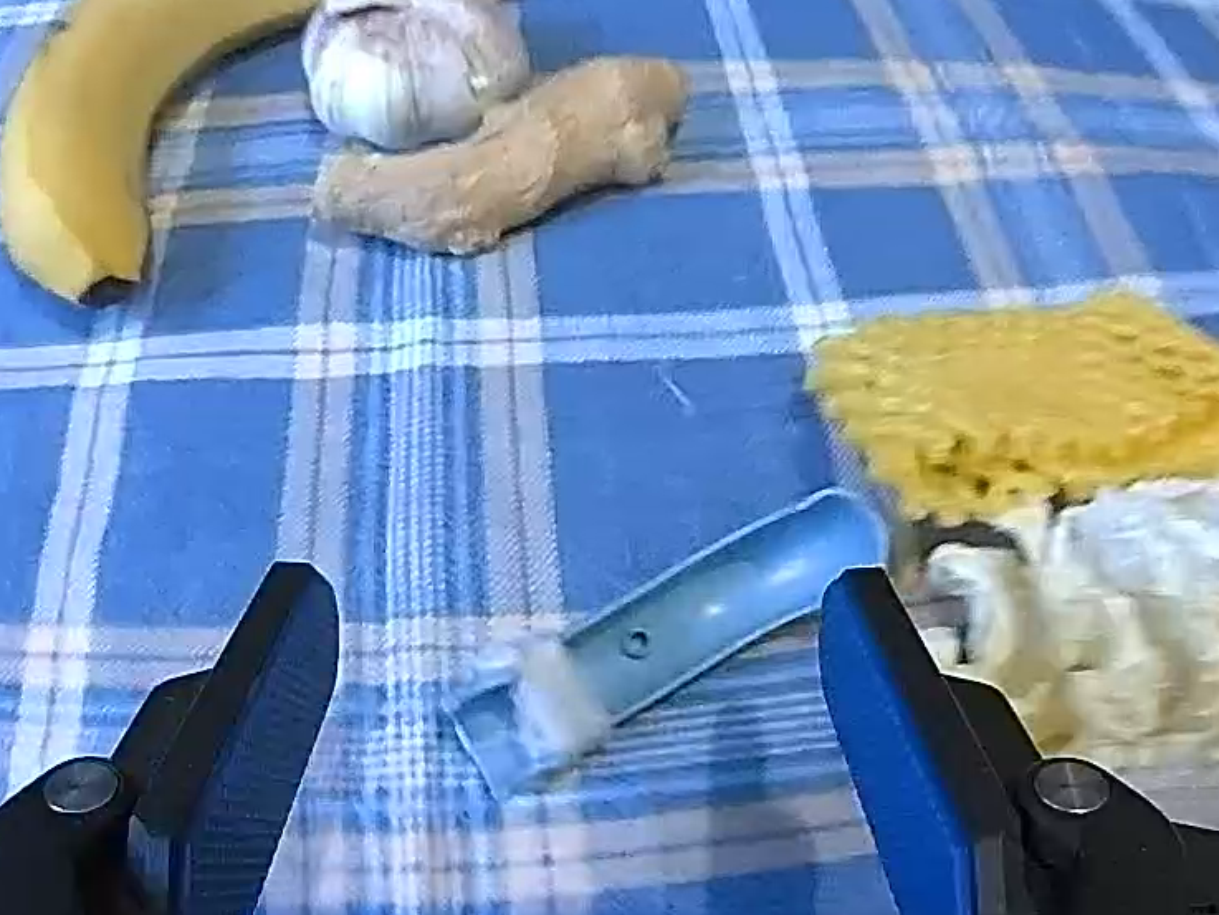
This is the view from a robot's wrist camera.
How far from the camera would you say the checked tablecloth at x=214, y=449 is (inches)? Its depth is about 7.5 inches.
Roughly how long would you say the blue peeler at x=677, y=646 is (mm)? It comes to about 77 millimetres.
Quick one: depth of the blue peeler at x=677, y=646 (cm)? Roughly 16.6 centimetres from the viewpoint.
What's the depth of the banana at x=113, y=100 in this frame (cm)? Its depth is about 22.3 centimetres.
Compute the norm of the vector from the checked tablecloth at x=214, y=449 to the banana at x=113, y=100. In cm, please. About 9.4 centimetres apart.
